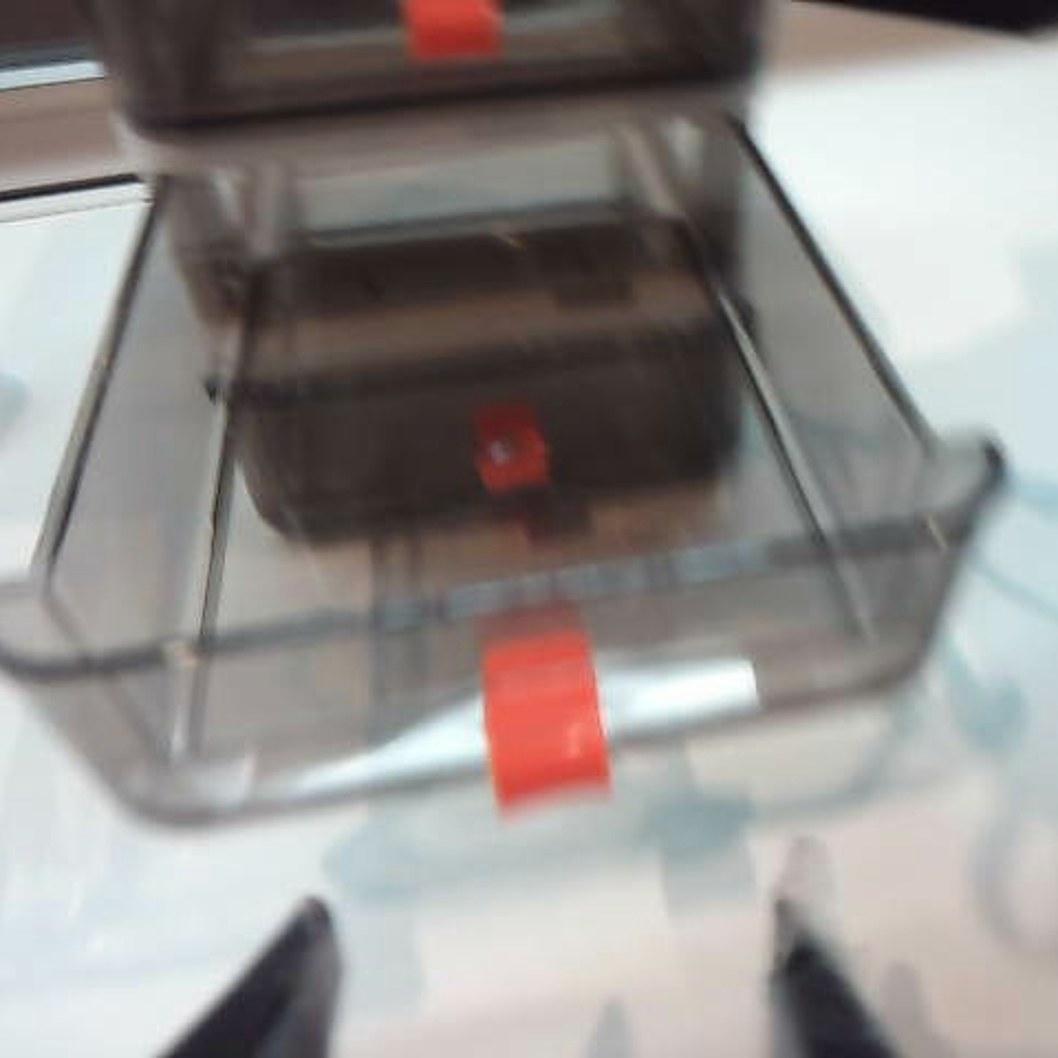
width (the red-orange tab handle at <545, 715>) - 1.5 centimeters
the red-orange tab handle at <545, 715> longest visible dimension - 2.1 centimeters
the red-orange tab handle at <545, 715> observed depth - 12.7 centimeters
